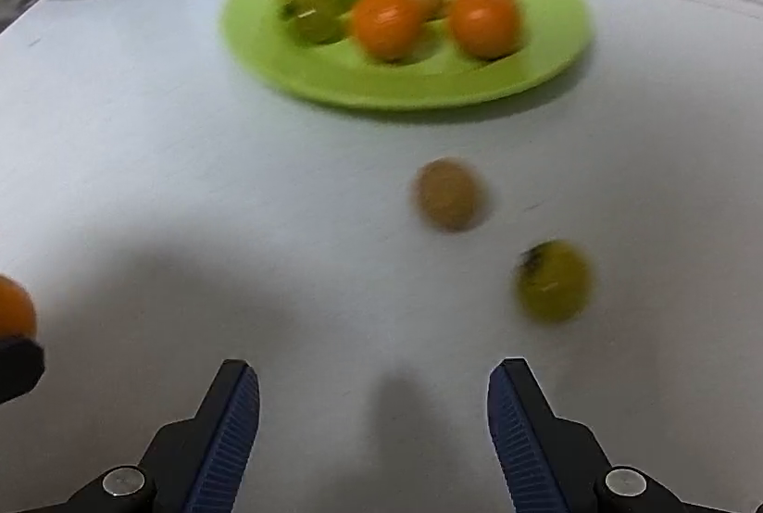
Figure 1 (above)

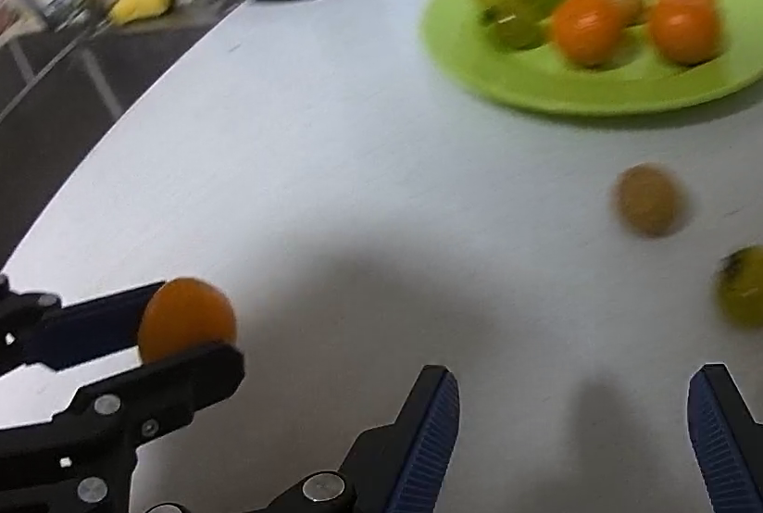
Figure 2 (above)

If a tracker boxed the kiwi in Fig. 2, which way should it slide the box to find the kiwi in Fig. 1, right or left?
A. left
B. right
A
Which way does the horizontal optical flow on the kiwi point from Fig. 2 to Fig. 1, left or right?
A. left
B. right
A
